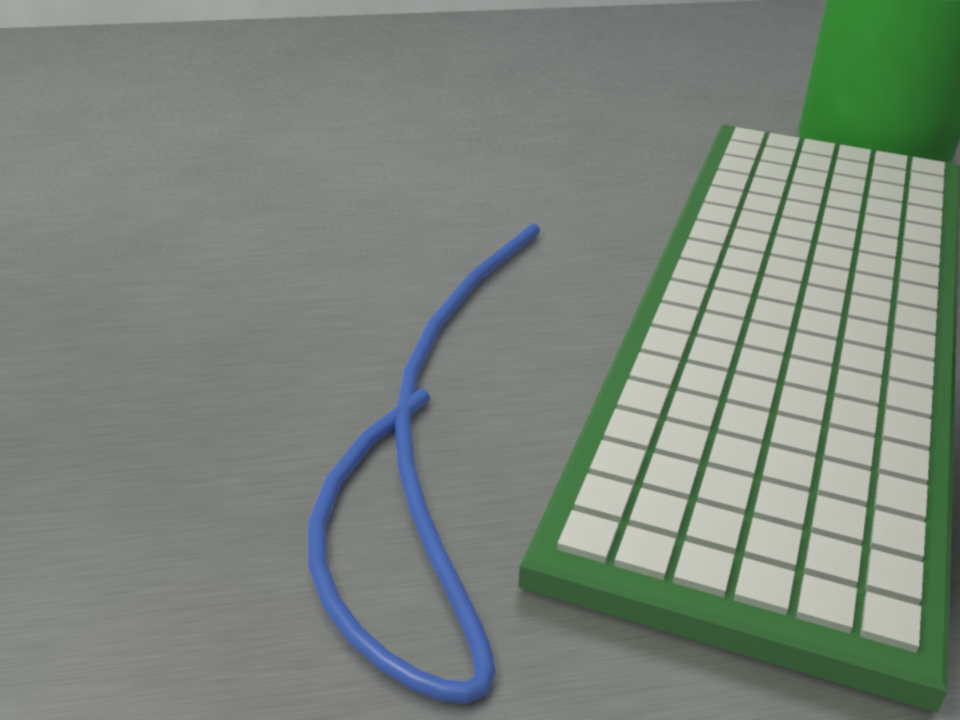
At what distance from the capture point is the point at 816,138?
611 millimetres

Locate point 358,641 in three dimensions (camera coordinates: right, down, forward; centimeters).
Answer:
(-3.7, 8.6, 32.5)

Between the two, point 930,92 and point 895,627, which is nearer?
point 895,627

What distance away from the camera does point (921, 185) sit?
54.7 cm

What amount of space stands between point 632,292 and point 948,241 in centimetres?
15.6

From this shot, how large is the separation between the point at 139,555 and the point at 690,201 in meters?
0.316

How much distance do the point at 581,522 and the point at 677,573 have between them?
0.117 ft

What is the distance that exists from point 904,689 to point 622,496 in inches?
4.07

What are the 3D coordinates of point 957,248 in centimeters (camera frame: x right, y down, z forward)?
(22.6, -5.3, 50.6)

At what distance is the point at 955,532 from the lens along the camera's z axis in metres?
0.375

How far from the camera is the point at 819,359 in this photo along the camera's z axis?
0.426m

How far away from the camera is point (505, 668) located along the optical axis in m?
0.325

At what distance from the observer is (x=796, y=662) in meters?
0.322

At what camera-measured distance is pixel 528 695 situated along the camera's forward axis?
31.7 centimetres

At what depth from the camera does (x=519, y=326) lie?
1.538 ft

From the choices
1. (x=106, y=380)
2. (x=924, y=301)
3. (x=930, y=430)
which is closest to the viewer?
(x=930, y=430)

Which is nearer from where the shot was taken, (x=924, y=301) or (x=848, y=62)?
(x=924, y=301)

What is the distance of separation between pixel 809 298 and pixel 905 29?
184mm

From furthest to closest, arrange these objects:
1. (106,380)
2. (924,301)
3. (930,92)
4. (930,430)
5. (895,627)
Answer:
(930,92) → (924,301) → (106,380) → (930,430) → (895,627)

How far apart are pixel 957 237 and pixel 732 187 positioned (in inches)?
4.29

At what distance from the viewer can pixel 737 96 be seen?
0.675 m

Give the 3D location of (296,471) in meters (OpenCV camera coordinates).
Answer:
(-0.067, 0.041, 0.392)
